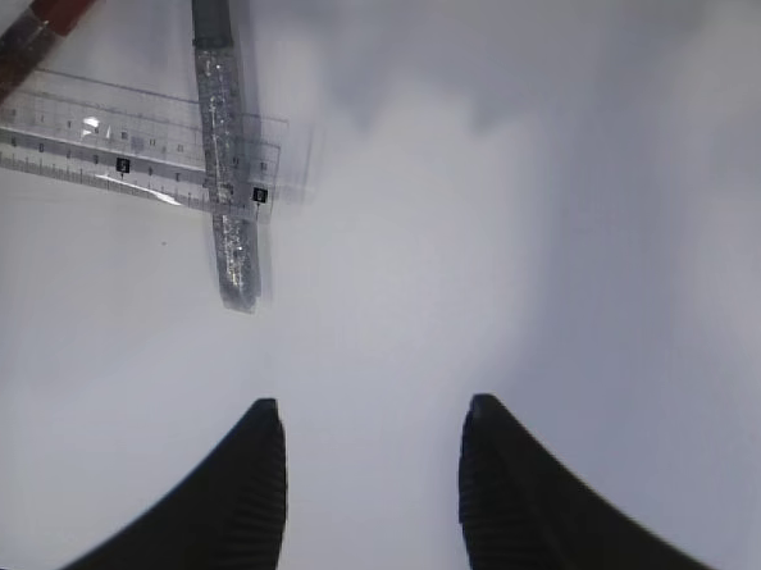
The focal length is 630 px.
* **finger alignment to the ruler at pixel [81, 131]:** Left by 10.4 cm, up by 2.7 cm
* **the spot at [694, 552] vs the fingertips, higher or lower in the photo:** Lower
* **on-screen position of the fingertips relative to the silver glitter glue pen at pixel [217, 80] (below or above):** Below
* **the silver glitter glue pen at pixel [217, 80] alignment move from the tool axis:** Left by 5.0 cm, up by 4.7 cm
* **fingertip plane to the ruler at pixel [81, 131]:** 14.0 cm
